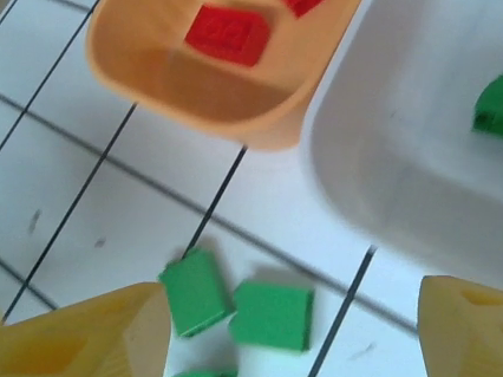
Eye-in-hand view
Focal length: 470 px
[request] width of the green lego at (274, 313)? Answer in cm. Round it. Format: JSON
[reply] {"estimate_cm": 4}
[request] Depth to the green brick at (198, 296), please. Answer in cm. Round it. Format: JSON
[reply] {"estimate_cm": 26}
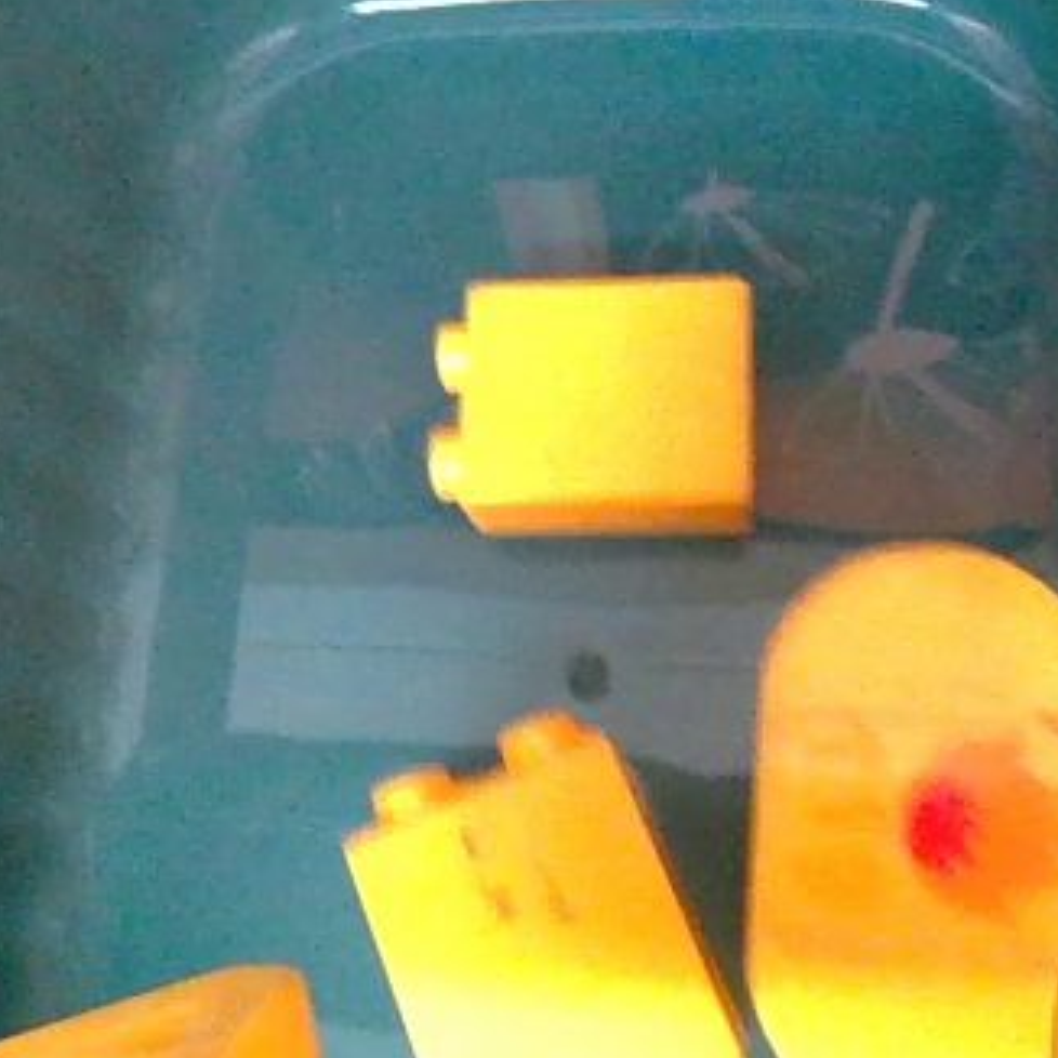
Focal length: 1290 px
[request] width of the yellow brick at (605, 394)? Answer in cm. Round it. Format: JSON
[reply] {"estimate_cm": 4}
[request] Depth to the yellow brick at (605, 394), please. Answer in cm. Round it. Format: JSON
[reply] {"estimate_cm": 17}
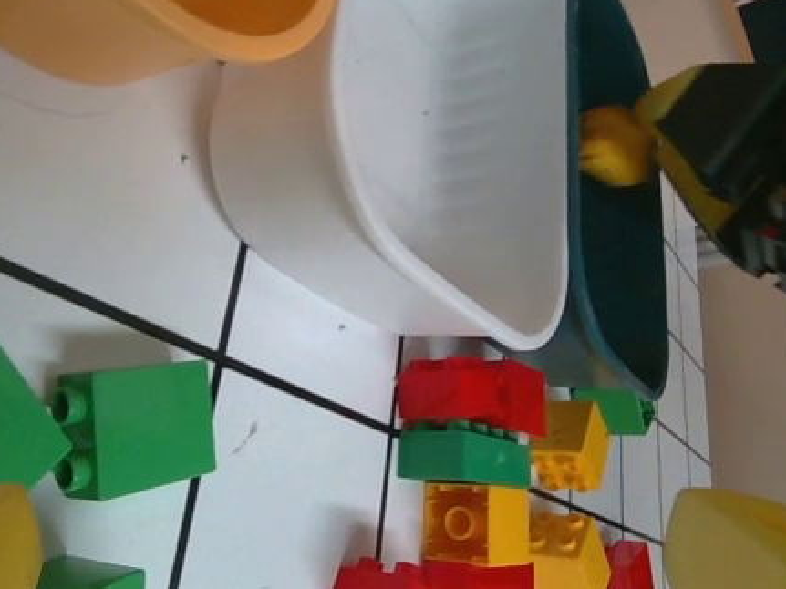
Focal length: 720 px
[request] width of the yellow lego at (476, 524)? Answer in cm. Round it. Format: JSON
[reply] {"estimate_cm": 3}
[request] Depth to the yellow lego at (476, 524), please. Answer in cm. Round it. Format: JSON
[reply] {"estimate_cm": 30}
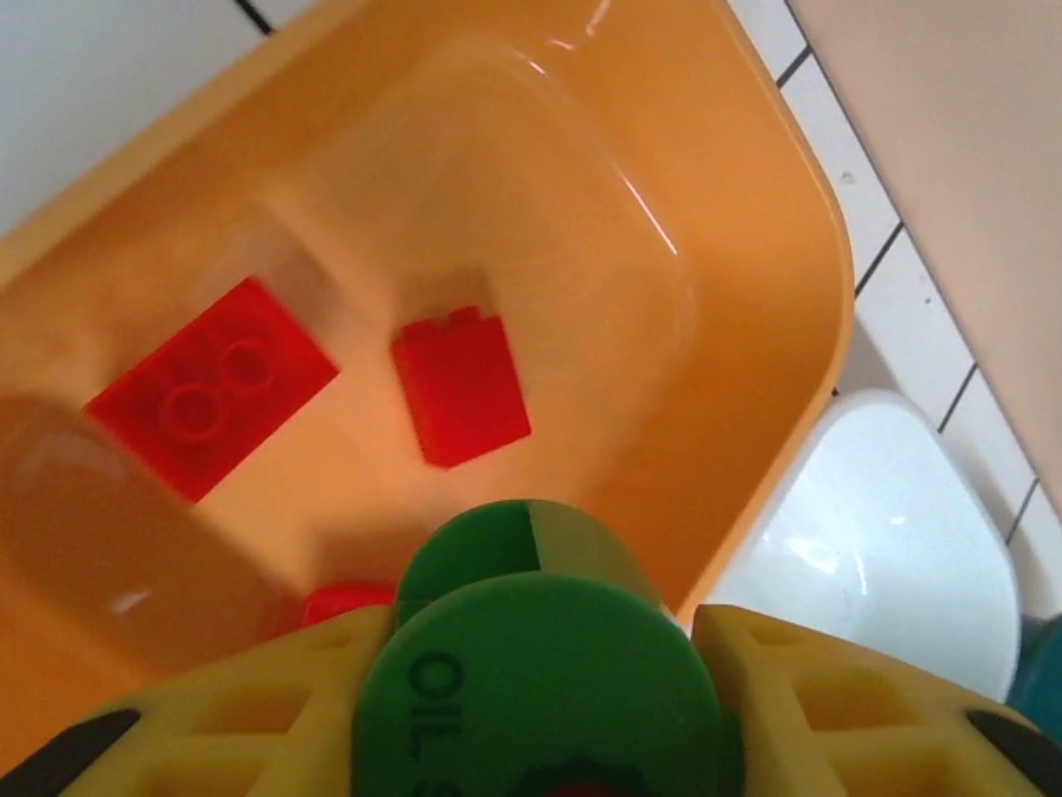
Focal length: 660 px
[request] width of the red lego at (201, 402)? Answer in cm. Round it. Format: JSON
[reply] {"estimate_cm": 3}
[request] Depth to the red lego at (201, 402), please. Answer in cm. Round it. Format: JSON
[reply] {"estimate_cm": 15}
